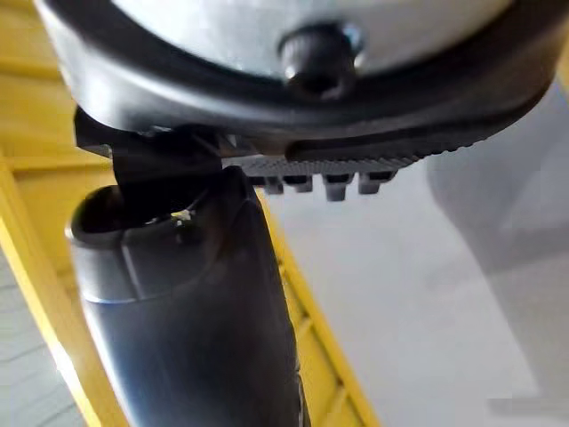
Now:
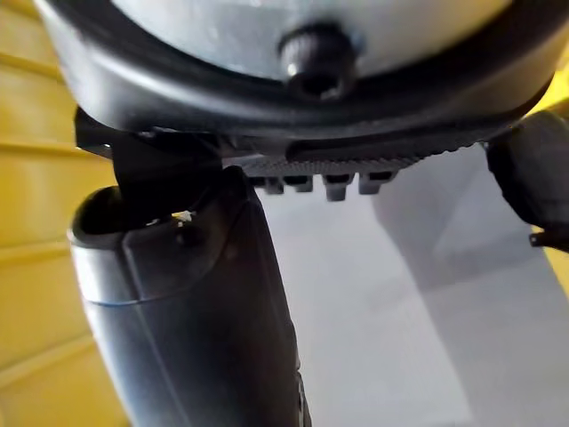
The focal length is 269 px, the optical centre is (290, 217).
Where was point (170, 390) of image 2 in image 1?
moved
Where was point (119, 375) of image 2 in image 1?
on the gripper
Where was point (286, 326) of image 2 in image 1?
on the gripper
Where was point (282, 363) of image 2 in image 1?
on the gripper
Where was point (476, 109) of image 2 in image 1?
on the gripper
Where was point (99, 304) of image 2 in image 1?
on the gripper
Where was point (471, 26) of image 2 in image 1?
on the gripper
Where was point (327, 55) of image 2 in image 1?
on the gripper
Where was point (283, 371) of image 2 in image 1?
on the gripper
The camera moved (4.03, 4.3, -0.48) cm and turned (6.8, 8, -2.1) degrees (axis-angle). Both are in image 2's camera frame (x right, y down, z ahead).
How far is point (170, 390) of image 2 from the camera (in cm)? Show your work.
Match in image 1: it moved, so can't triangulate
Depth by eye ~ 6.9 cm
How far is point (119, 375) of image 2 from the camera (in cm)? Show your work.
Match in image 1: it moves with the camera, so can't triangulate
Depth by eye ~ 7.2 cm
